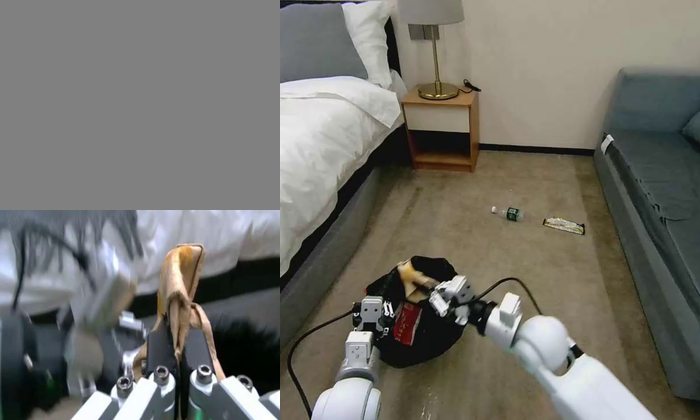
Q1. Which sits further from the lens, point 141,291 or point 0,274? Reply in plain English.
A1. Point 141,291 is the farther one.

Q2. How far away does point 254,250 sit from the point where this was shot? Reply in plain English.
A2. Around 622 mm.

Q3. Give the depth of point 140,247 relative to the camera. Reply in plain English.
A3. The camera is 504 mm from point 140,247.

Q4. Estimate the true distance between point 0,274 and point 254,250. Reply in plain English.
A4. It's about 742 mm.

